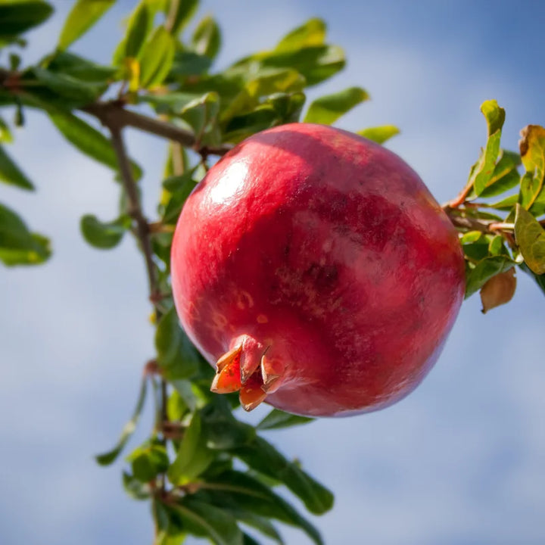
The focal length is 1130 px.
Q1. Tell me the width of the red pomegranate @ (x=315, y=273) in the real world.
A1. Around 78 millimeters

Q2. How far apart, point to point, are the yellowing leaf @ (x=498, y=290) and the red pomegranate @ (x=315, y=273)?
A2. Around 67 millimeters

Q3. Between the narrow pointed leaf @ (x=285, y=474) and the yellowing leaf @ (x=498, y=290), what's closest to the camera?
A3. The yellowing leaf

